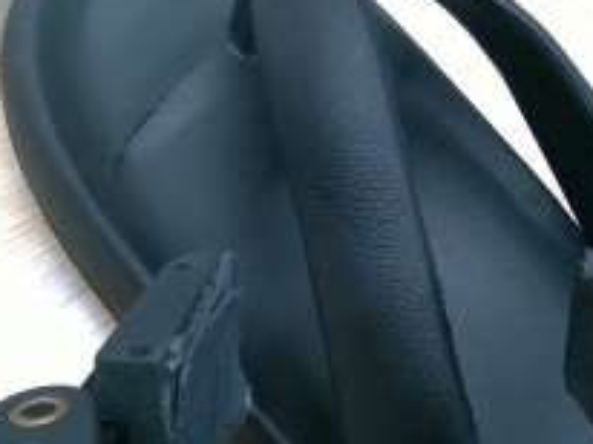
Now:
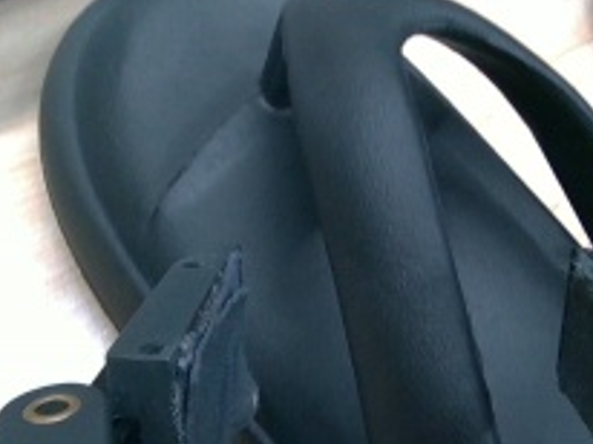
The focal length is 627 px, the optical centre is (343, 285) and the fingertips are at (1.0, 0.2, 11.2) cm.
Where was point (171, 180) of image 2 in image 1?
[137, 124]
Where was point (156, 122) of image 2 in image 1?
[122, 66]
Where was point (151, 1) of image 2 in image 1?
out of view
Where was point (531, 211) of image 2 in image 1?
[503, 160]
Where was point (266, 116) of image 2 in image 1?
[234, 62]
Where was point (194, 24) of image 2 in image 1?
out of view
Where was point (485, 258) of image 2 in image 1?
[454, 205]
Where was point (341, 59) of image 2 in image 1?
[308, 5]
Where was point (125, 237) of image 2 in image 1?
[89, 182]
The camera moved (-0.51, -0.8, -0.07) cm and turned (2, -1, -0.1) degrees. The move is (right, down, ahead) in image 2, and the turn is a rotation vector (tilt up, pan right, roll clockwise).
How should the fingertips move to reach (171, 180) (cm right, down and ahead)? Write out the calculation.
Same point in image 1: (137, 124)
Lens distortion: small
With the camera's turn undone = (137, 124) rotated by (-2, 1, 0.1) degrees = (151, 148)
Shift in y = 148 - 180 = -32 px
Pixels from centre = 148 - 285 = -137 px
Depth = (focal length * move down - pixels from centre * move ahead) / shift = (627 * (-0.8) - (-137) * (-0.07)) / (-32) = (-501.6 - 9.59) / (-32) = -511.19 / (-32) = 16.0 cm
Right of the camera = (x - centre x) * depth / focal length = (171 - 343) * 16.0 / 627 = -4.4 cm
Down from the camera = (y - centre y) * depth / focal length = (180 - 285) * 16.0 / 627 = -2.7 cm
From the fingertips = (right, down, depth) - fingertips = (-4.4, -2.7, 16.0) - (1.0, 0.2, 11.2) = (-5.4, -2.9, 4.8) cm
Between the fingers? no
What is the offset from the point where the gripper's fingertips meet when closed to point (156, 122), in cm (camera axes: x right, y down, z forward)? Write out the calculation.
Same point in image 1: (122, 66)
Lens distortion: small
With the camera's turn undone = (122, 66) rotated by (-2, 1, 0.1) degrees = (137, 91)
Shift in y = 91 - 122 = -31 px
Pixels from centre = 91 - 285 = -194 px
Depth = (focal length * move down - pixels from centre * move ahead) / shift = (627 * (-0.8) - (-194) * (-0.07)) / (-31) = (-501.6 - 13.58) / (-31) = -515.18 / (-31) = 16.6 cm
Right of the camera = (x - centre x) * depth / focal length = (156 - 343) * 16.6 / 627 = -5.0 cm
Down from the camera = (y - centre y) * depth / focal length = (122 - 285) * 16.6 / 627 = -4.3 cm
From the fingertips = (right, down, depth) - fingertips = (-5.0, -4.3, 16.6) - (1.0, 0.2, 11.2) = (-6.0, -4.5, 5.4) cm
Between the fingers? no
